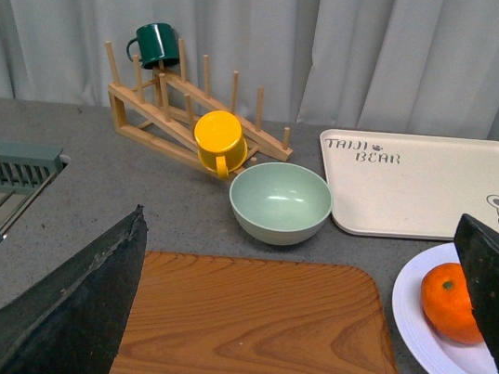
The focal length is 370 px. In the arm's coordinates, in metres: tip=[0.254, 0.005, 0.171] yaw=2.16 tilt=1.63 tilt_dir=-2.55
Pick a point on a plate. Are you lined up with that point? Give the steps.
Plate: pixel (417, 323)
Going straight down, the gripper lands: below the image
Offset right in the image: about 0.158 m
Offset up in the image: about 0.178 m
Image right, in the arm's axes = (cos(yaw), sin(yaw)) = (cos(2.16), sin(2.16)) = (-0.556, 0.831)
Image up, in the arm's axes = (-sin(yaw), cos(yaw)) = (-0.831, -0.556)
Move = offset right * image right + offset up * image up = 0.158 * (-0.556, 0.831) + 0.178 * (-0.831, -0.556) = (-0.236, 0.032) m
New position = tip + move = (0.254, 0.005) + (-0.236, 0.032) = (0.018, 0.037) m
Length of the move = sqrt((-0.236)^2 + 0.032^2) = 0.238 m
Lined up (within 0.02 m)? 0.238 >= 0.02, so no
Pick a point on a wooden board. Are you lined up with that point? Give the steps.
Wooden board: pixel (246, 313)
Going straight down, the gripper lands: below the image
Offset right in the image: about -0.020 m
Offset up in the image: about 0.194 m
Image right, in the arm's axes = (cos(yaw), sin(yaw)) = (cos(2.16), sin(2.16)) = (-0.556, 0.831)
Image up, in the arm's axes = (-sin(yaw), cos(yaw)) = (-0.831, -0.556)
Move = offset right * image right + offset up * image up = -0.020 * (-0.556, 0.831) + 0.194 * (-0.831, -0.556) = (-0.150, -0.124) m
New position = tip + move = (0.254, 0.005) + (-0.150, -0.124) = (0.104, -0.119) m
Length of the move = sqrt((-0.150)^2 + (-0.124)^2) = 0.195 m
Lined up (within 0.02 m)? 0.195 >= 0.02, so no
